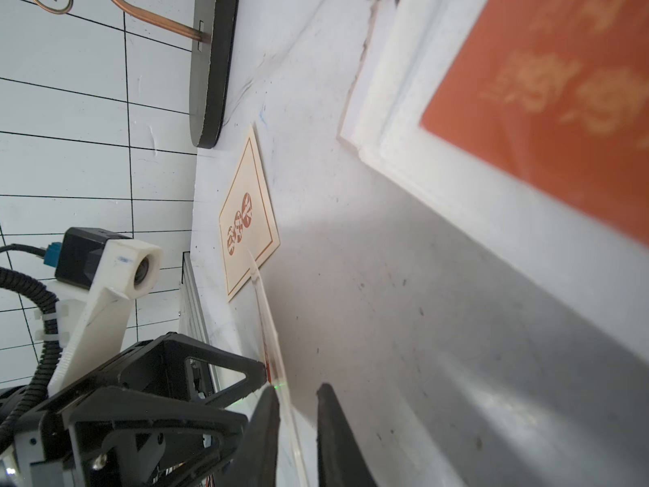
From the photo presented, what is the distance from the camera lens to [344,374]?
12.7 cm

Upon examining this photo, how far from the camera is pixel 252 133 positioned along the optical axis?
0.696ft

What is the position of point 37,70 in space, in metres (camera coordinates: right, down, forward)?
(-0.363, -0.205, 0.306)

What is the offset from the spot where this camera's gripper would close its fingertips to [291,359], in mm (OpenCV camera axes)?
(-12, 16, 73)

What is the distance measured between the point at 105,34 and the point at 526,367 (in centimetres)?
50.7

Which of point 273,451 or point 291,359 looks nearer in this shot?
point 273,451

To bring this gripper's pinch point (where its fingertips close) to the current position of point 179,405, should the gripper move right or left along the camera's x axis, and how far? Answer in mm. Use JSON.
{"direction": "left", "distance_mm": 63}

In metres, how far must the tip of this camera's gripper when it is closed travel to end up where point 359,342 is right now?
0.035

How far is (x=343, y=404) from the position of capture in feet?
0.417

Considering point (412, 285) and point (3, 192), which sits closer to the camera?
point (412, 285)

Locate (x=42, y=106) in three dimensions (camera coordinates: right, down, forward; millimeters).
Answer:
(-374, -170, 322)

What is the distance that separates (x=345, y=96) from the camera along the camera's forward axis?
0.396 feet

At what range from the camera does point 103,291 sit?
0.142 m

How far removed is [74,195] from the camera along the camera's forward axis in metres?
0.383

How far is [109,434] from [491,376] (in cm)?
15.3

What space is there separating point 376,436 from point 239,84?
0.865ft

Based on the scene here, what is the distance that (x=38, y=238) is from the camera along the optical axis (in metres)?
0.381

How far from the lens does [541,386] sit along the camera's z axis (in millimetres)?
69

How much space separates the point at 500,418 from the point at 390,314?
4.0 cm

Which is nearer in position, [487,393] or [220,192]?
[487,393]

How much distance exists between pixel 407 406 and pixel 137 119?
47.9cm

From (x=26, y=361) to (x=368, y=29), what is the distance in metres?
0.728

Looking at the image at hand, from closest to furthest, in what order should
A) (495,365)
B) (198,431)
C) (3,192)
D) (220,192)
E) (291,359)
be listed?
(495,365) → (198,431) → (291,359) → (220,192) → (3,192)

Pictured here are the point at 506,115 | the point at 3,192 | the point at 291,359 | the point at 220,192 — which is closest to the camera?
the point at 506,115

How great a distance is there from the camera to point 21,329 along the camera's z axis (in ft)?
1.393

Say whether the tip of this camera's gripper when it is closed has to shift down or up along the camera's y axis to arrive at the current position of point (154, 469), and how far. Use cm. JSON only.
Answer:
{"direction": "down", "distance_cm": 6.1}

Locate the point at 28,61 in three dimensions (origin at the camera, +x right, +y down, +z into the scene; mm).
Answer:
(-367, -210, 299)
